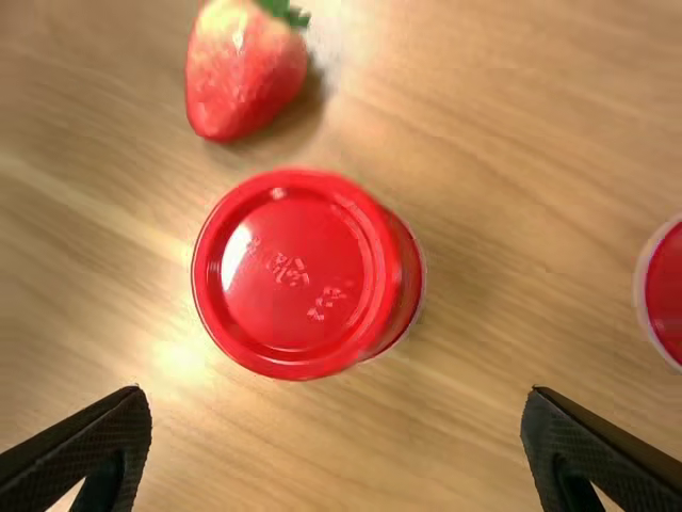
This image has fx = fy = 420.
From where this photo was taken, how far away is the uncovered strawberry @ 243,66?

Roughly 19.4 centimetres from the viewpoint.

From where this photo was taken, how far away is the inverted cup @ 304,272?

Roughly 11.6 centimetres from the viewpoint.

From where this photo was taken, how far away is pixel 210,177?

Roughly 24.1 centimetres from the viewpoint.

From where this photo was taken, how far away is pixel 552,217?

Roughly 21.8 centimetres from the viewpoint.

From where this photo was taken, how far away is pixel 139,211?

Roughly 24.5 centimetres from the viewpoint.

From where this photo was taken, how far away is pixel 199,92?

Roughly 20.5 centimetres from the viewpoint.

